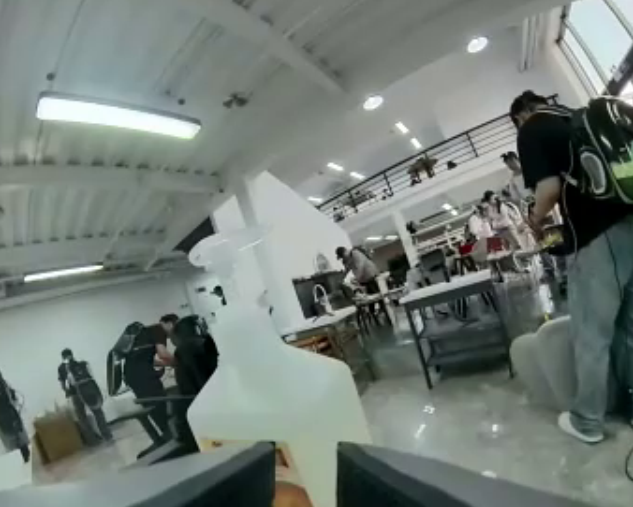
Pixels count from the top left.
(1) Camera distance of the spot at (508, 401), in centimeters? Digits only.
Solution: 142
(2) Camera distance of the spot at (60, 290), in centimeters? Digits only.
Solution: 367
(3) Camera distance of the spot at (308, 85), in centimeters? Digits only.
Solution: 261
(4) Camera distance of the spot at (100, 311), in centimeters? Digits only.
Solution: 403
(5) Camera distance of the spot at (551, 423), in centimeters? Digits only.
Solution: 106
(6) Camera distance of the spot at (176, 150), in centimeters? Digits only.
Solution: 280
